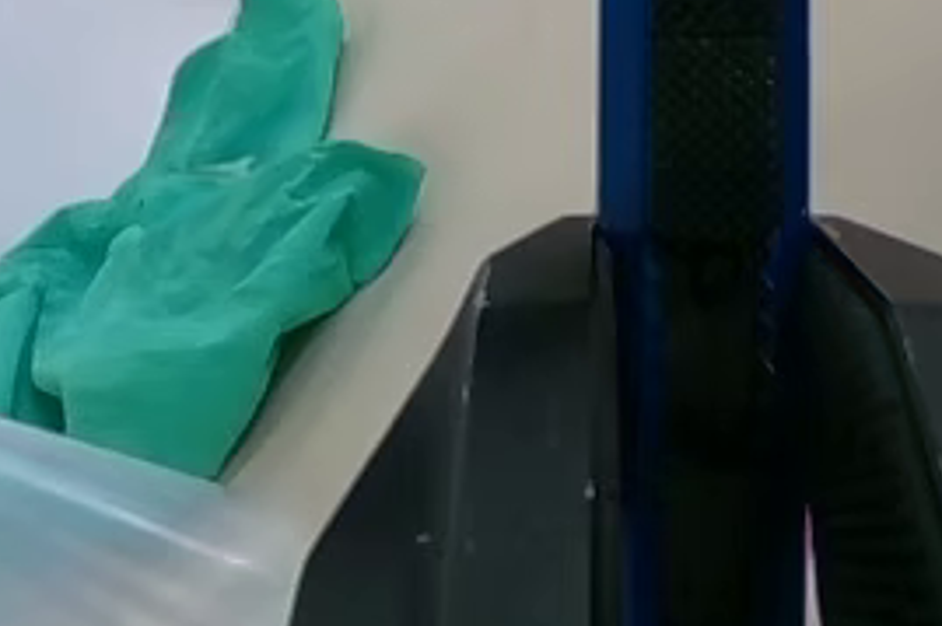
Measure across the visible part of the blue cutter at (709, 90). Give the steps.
Real size ≈ 1.3 cm
Opposite edges: (601, 89), (808, 91)
Size in the image = √((808 − 601)² + (91 − 89)²) = 207 px
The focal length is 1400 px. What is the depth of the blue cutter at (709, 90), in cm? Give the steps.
Depth = focal length × real size / size in the image = 1400 × 1.3 / 207 = 8.8 cm
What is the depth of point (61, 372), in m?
0.472
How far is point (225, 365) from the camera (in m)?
0.438
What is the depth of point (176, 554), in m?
0.342
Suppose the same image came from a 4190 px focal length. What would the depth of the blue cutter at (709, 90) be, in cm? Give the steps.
Depth = focal length × real size / size in the image = 4190 × 1.3 / 207 = 26.3 cm
